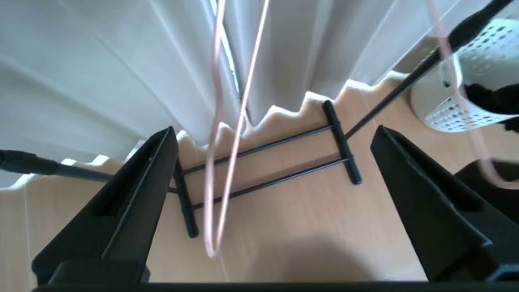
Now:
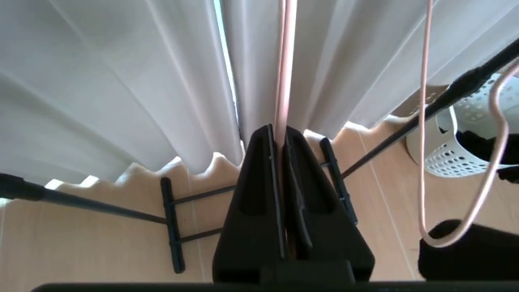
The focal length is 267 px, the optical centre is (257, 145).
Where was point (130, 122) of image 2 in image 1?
[130, 97]
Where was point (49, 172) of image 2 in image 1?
[59, 152]
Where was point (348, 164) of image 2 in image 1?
[351, 124]
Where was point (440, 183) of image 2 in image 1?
[444, 138]
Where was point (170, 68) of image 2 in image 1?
[163, 38]
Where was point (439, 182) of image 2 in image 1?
[444, 137]
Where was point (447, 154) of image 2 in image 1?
[451, 108]
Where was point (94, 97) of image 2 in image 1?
[91, 74]
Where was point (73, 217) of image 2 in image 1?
[89, 193]
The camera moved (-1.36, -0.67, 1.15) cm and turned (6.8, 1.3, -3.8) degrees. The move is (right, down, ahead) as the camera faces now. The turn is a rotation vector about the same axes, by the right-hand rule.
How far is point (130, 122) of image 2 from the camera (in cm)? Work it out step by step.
Match in image 1: (130, 97)
Lens distortion: small
Without the rotation = (130, 97) rotated by (-6.8, -1.3, 3.8) degrees = (127, 120)
Parallax in x = 127 - 130 = -3 px, too small to triangulate
Estimated depth ≈ 73.7 cm
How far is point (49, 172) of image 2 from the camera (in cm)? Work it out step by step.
Match in image 1: (59, 152)
Lens distortion: small
Without the rotation = (59, 152) rotated by (-6.8, -1.3, 3.8) degrees = (47, 171)
Parallax in x = 47 - 49 = -2 px, too small to triangulate
Estimated depth ≈ 99.6 cm
